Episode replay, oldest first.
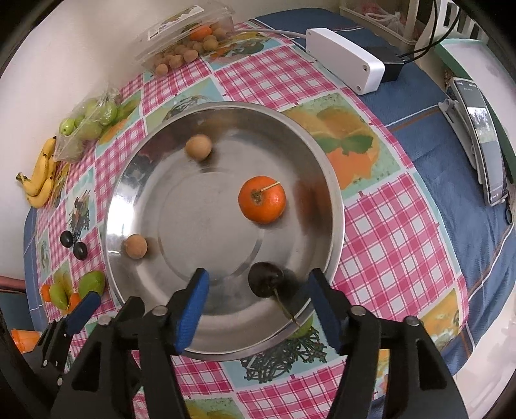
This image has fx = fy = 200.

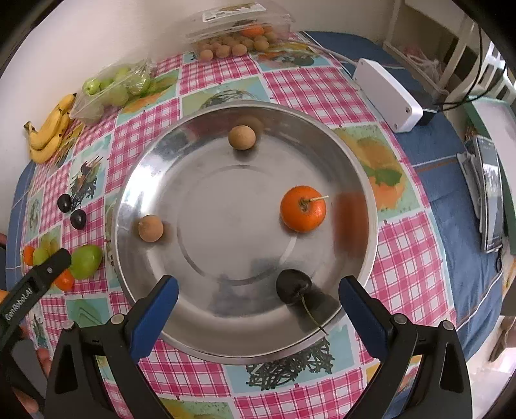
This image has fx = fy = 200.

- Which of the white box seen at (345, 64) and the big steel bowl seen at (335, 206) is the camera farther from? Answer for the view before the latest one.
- the white box
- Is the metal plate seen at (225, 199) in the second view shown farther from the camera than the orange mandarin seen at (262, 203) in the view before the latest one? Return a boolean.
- true
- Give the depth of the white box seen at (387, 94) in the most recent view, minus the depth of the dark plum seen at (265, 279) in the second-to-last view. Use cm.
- 3.0 cm
